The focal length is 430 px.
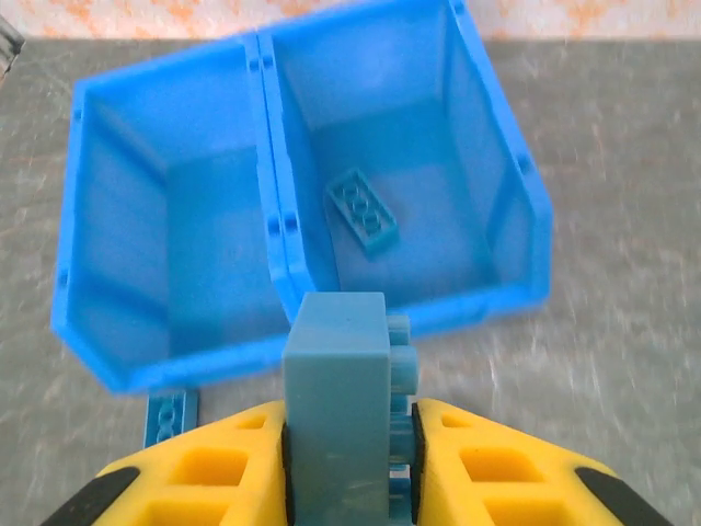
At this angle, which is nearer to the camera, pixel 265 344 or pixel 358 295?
pixel 358 295

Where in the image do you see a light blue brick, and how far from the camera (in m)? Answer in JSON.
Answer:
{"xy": [340, 373], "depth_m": 0.075}

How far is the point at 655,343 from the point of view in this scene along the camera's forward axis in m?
0.30

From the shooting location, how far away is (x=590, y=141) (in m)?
0.37

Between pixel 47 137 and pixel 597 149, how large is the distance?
22.46 inches

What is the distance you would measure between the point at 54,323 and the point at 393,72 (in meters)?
0.31

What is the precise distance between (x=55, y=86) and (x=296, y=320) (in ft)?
1.94

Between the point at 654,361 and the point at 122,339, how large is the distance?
0.38m

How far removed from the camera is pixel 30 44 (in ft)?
1.80

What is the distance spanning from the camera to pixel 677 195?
34.0cm

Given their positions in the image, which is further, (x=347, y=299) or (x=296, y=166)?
(x=296, y=166)

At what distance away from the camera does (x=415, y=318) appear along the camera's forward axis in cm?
28.0

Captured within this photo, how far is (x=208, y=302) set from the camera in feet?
1.21

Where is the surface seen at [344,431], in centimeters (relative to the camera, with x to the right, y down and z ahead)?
(-0.2, 3.1, 7.7)

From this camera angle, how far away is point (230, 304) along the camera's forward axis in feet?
1.20

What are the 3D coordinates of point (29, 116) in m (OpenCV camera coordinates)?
(-0.383, -0.167, 0.498)

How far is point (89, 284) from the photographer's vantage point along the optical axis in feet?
0.93

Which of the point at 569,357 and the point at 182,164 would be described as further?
the point at 182,164
